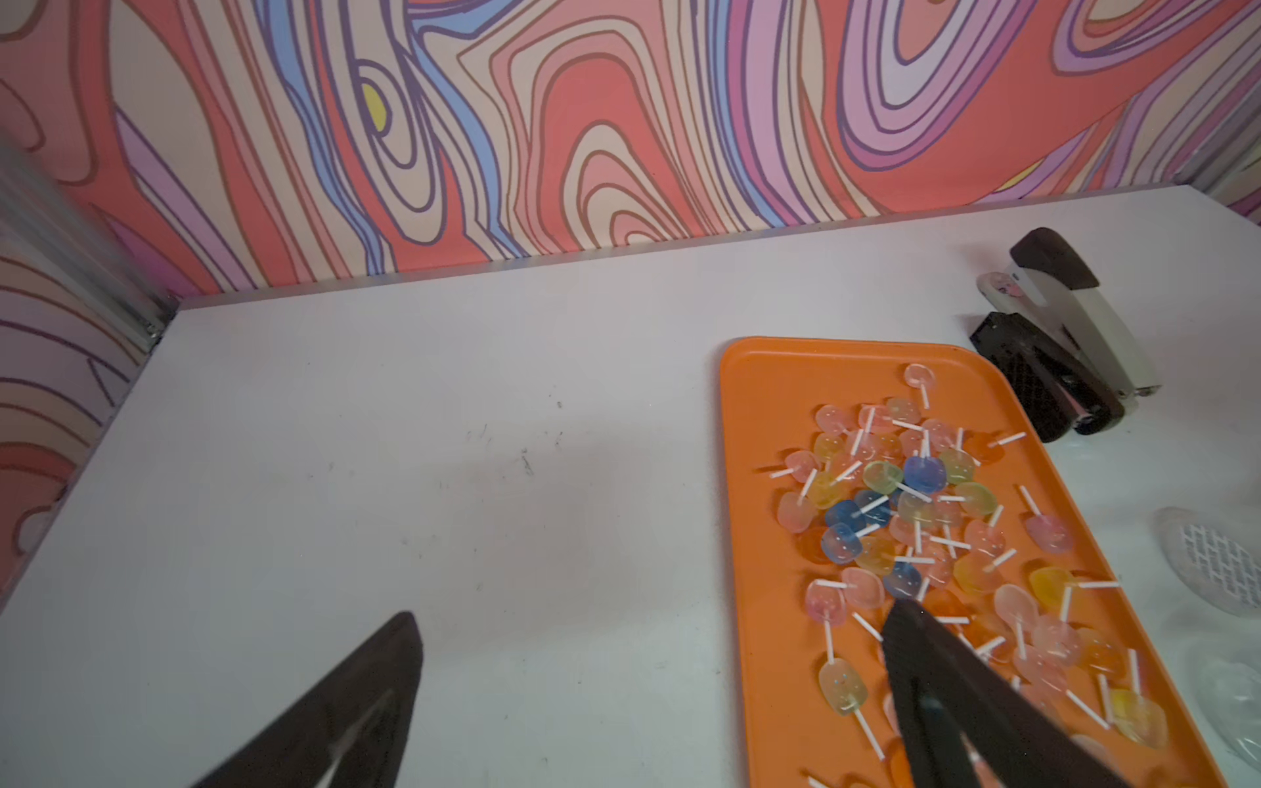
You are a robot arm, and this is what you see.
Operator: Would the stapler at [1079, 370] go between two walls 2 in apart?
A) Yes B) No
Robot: B
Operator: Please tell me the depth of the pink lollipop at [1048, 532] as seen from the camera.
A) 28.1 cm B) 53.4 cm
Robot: A
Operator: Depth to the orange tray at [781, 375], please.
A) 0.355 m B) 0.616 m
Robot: A
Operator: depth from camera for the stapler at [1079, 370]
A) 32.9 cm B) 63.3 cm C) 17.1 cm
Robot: A
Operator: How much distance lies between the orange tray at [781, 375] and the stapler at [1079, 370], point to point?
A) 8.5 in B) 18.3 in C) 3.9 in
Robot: A
